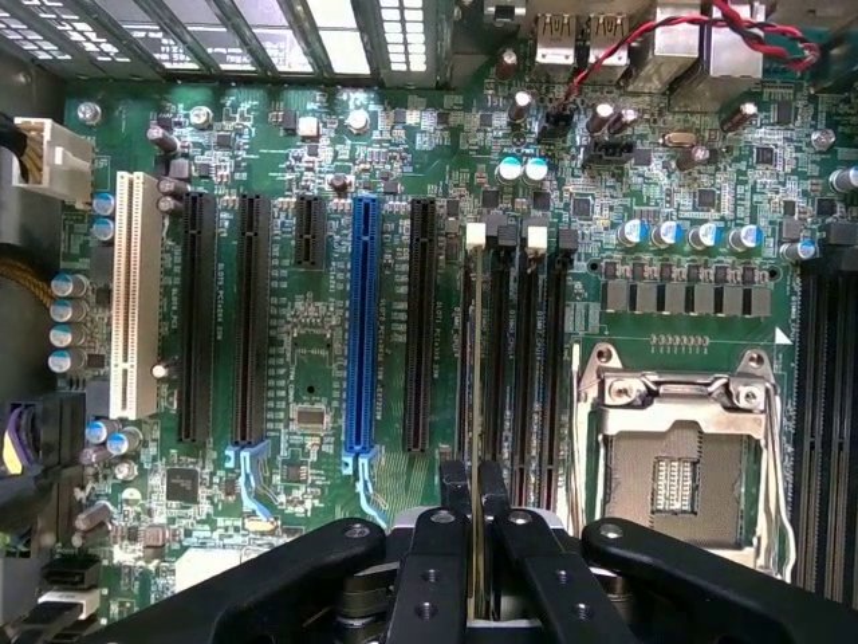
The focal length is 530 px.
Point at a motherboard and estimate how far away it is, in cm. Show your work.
Location: (355, 289)
Edge pixels: (59, 353), (798, 322)
Span in pixels = √((798 − 59)² + (353 − 322)²) = 740 px
Physical span ≈ 26.8 cm
Depth = focal length × physical span ÷ span in pixels = 530 × 26.8 ÷ 740 = 19.2 cm
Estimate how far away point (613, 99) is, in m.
0.192
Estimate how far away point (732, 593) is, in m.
0.081
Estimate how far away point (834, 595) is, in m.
0.191
